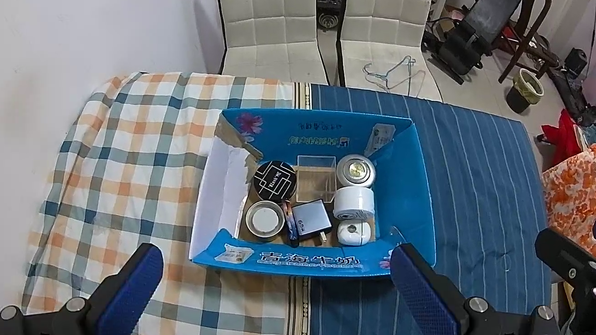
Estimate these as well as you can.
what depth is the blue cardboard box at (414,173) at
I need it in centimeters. 39.4 cm.
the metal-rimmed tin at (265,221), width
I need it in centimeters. 6.2 cm.
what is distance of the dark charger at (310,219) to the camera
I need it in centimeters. 43.4 cm.
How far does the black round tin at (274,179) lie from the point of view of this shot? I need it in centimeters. 46.6 cm.
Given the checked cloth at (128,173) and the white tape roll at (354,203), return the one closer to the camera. The white tape roll.
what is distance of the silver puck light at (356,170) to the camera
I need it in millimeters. 438 mm.
